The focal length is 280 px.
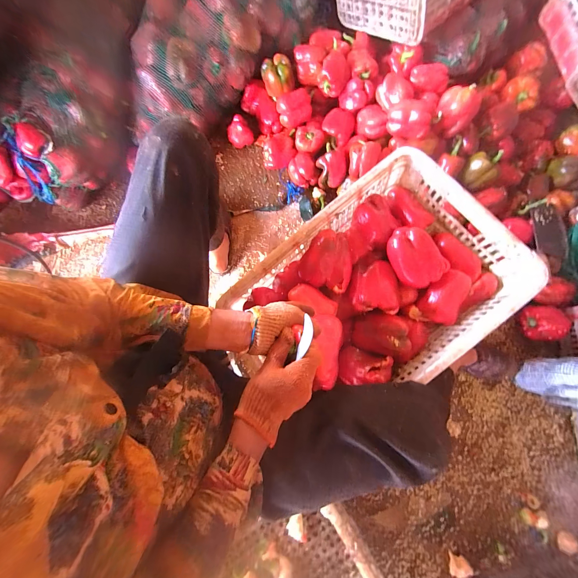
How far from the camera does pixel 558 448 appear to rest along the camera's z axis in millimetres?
755

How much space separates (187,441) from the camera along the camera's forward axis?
32.5 cm

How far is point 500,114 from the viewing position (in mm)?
810

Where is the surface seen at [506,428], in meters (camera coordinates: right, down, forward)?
(0.596, 0.382, 0.764)

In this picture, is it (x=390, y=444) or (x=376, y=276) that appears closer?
(x=390, y=444)

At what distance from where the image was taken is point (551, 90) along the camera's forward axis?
898 millimetres

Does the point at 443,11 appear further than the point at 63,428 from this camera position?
Yes

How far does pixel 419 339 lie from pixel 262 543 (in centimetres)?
62.0

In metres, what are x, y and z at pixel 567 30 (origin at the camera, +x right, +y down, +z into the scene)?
(0.737, -0.686, 0.740)

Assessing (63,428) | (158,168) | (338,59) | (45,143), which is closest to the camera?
(63,428)

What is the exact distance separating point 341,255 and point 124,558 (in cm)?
50.1

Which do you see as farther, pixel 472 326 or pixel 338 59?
pixel 338 59

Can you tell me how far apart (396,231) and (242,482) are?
0.49 m

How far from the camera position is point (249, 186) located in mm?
927

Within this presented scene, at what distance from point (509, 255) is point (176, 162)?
0.59m

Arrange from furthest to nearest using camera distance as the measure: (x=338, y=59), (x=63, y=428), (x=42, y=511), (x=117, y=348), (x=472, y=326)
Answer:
(x=338, y=59) > (x=472, y=326) > (x=117, y=348) > (x=63, y=428) > (x=42, y=511)

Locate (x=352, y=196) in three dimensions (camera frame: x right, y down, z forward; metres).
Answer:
(0.126, -0.184, 0.554)

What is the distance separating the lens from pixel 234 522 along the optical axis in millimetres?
322

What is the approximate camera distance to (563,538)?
68.5 centimetres

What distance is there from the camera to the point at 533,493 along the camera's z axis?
2.381 ft

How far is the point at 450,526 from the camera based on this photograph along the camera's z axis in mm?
705

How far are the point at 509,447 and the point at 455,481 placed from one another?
17.6 cm

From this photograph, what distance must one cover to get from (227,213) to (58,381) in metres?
0.69
